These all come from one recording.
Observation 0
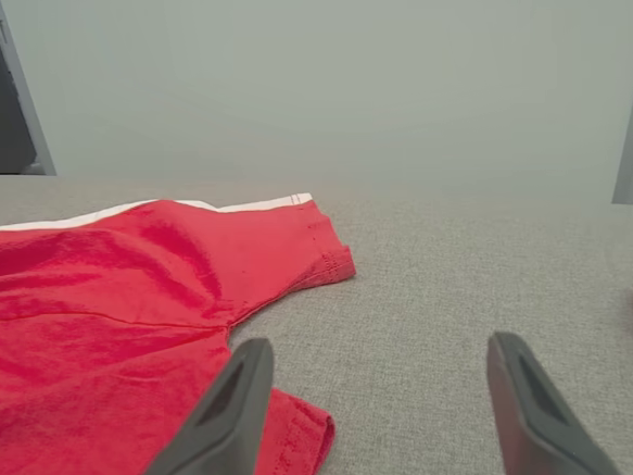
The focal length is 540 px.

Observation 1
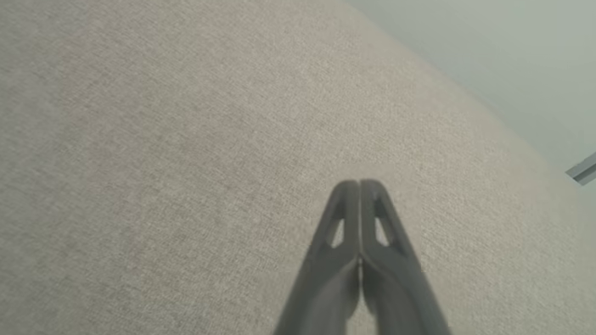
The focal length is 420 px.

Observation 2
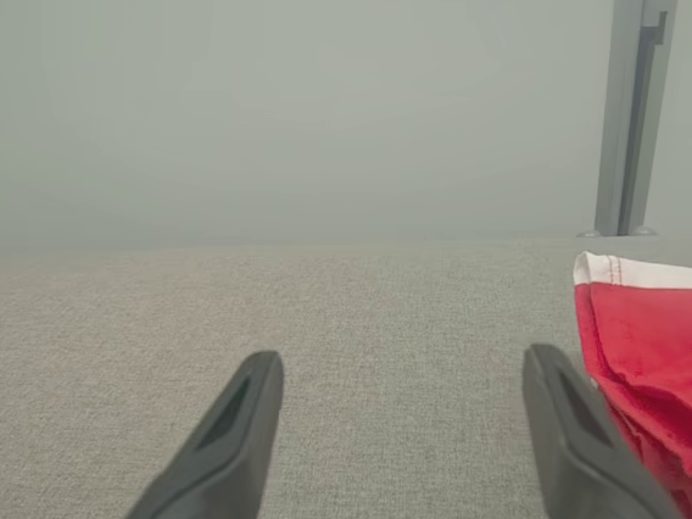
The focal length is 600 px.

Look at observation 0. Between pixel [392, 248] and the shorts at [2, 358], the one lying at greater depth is pixel [392, 248].
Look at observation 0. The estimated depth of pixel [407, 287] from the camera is 334 mm.
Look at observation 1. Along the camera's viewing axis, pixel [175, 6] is 284 mm out.
